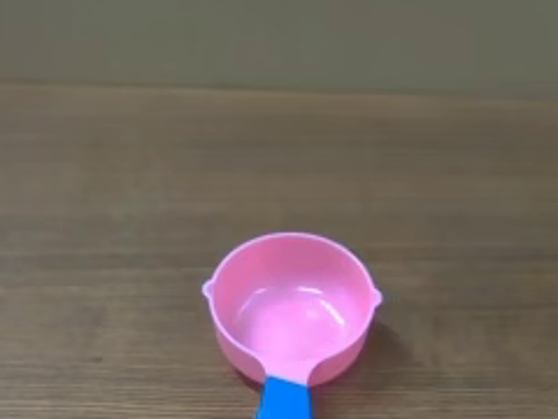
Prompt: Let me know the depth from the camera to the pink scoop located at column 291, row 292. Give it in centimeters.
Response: 36.9 centimeters

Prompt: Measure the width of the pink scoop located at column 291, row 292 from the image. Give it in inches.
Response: 3.0 inches

